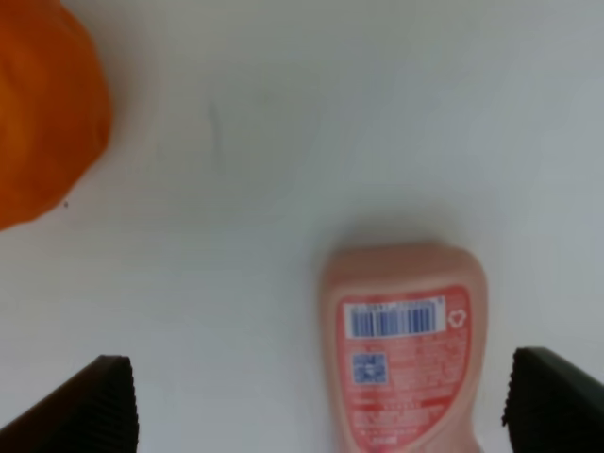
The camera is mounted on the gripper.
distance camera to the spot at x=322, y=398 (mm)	228
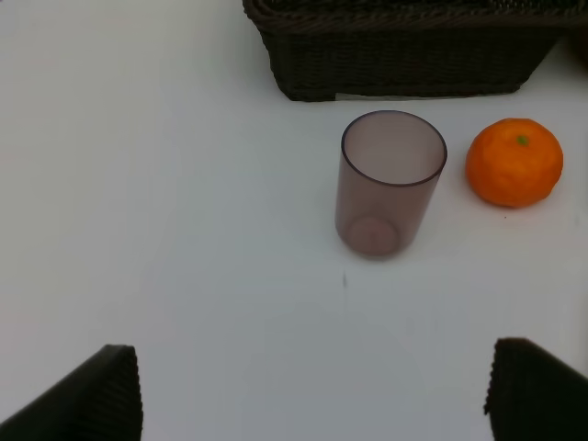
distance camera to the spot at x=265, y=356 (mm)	387
